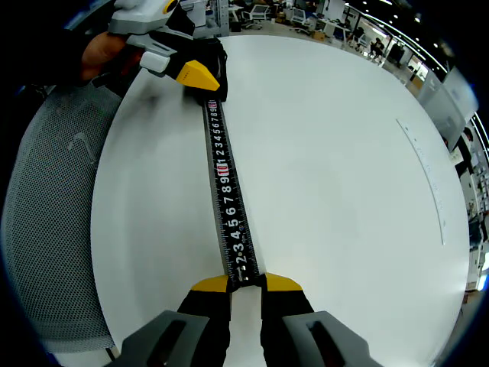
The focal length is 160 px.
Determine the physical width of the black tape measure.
0.023m

